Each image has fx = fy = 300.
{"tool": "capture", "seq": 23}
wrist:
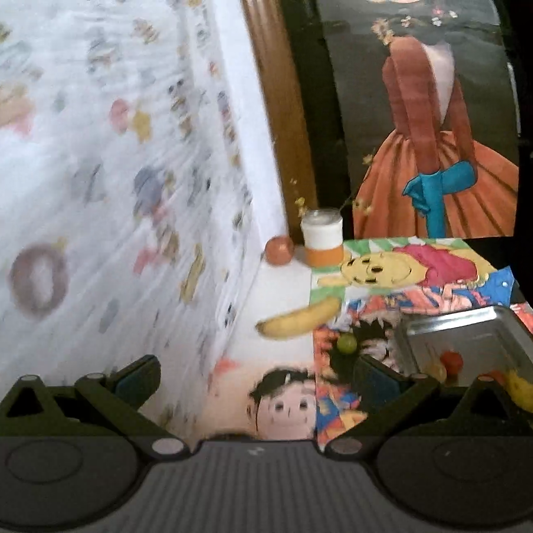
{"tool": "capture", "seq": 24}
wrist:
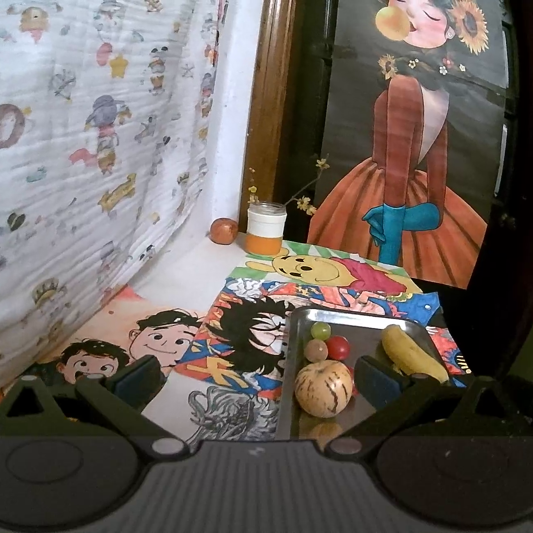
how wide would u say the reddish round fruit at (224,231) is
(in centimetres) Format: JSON {"estimate_cm": 6.6}
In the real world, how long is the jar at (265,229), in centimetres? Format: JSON {"estimate_cm": 11.5}
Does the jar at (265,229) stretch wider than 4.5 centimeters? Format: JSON {"estimate": true}
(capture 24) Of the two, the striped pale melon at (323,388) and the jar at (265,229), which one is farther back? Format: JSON {"estimate": "jar"}
